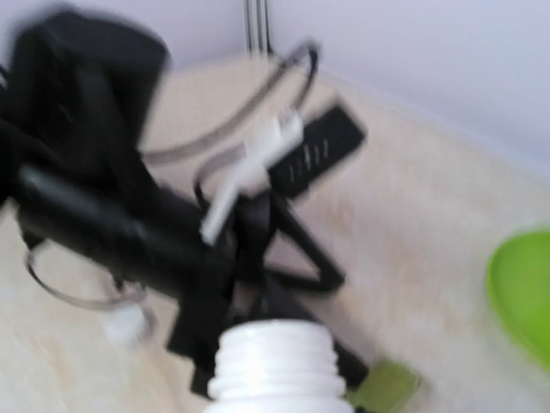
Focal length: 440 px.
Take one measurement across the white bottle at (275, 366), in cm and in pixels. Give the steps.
Physical size ~ 2.4 cm
Edges: (216, 366), (336, 366)
Size in pixels = 336 - 216 = 120 px
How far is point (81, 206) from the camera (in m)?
0.209
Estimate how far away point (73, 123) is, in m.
0.182
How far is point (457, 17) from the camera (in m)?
0.471
